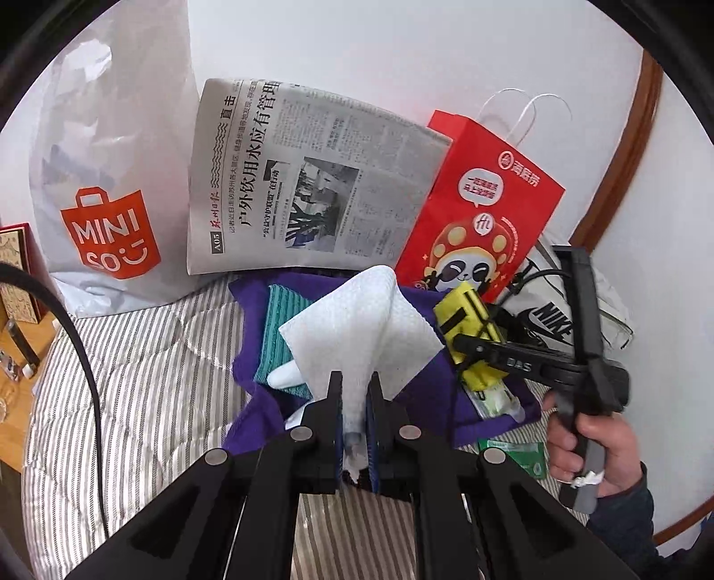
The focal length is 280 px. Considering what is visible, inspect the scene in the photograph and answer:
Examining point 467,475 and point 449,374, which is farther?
point 449,374

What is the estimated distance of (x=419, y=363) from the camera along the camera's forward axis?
14.3 cm

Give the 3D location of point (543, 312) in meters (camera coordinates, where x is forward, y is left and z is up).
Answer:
(0.405, -0.341, -0.005)

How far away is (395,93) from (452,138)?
10.2 centimetres

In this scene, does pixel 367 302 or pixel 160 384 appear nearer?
pixel 367 302

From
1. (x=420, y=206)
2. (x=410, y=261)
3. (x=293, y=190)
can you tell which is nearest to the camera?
(x=293, y=190)

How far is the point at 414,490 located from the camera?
0.204 feet

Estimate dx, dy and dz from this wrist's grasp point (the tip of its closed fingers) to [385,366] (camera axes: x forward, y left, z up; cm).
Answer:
(0.1, -1.6, 0.7)

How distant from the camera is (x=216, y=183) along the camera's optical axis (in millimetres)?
211

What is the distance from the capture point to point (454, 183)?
0.970 feet

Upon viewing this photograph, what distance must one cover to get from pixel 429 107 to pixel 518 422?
1.389 feet

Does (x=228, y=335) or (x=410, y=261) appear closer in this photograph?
(x=228, y=335)

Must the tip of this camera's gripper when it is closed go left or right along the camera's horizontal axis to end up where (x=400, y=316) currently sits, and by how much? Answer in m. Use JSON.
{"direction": "right", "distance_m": 0.026}

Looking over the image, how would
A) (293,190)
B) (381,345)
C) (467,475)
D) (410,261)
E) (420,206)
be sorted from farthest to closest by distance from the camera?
(410,261) > (420,206) > (293,190) > (381,345) > (467,475)

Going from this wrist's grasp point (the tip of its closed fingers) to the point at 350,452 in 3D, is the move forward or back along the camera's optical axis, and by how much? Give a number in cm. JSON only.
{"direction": "back", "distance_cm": 3.0}

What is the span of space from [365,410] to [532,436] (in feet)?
1.100

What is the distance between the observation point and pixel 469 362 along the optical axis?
0.254 metres

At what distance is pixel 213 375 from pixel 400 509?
213 millimetres

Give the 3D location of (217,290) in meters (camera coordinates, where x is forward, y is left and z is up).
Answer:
(0.308, 0.166, 0.024)

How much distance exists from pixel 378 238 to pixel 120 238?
28.0 cm

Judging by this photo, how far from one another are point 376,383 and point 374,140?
24.9 cm

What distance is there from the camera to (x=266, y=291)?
0.278 metres

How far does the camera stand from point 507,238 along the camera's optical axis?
361 mm

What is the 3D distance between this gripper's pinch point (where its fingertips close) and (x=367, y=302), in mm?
40

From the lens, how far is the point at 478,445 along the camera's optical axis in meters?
0.262

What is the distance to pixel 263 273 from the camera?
29.6 centimetres

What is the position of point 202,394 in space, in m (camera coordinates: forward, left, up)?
(0.216, 0.137, -0.077)
